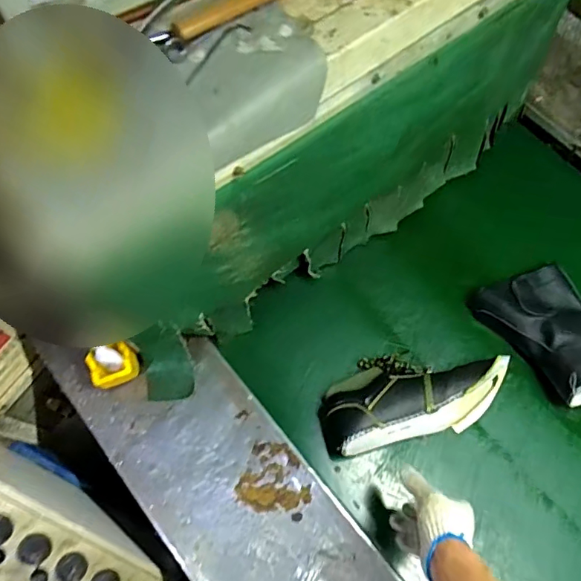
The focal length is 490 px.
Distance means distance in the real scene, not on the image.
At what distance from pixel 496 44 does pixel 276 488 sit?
2.453 feet

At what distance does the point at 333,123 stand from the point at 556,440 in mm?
602

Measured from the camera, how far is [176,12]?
0.599 meters

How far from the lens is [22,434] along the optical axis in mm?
927

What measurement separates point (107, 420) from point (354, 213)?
518 millimetres

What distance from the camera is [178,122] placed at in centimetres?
53.3

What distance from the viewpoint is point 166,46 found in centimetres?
57.1

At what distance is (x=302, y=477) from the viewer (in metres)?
0.706

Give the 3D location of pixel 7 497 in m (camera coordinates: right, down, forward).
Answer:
(-0.375, 0.275, 0.635)

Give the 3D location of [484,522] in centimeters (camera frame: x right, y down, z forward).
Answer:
(30.2, 36.1, 72.8)

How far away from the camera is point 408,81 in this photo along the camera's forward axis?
0.700 m

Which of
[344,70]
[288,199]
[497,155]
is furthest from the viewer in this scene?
[497,155]

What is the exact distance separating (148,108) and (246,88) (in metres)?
0.108

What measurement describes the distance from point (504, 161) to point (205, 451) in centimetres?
78.7

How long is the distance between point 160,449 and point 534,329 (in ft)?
2.077

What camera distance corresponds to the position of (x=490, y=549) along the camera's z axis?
0.711 metres

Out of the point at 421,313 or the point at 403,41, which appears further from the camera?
the point at 421,313

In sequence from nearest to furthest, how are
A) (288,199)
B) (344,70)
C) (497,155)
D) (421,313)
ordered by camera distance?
(344,70)
(288,199)
(421,313)
(497,155)

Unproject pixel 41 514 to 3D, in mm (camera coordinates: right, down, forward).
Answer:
(-341, 309, 657)

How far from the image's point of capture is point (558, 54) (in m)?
1.046

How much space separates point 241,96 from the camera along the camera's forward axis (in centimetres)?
54.7

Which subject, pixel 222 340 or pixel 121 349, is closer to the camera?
pixel 121 349

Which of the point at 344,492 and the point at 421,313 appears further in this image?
the point at 421,313
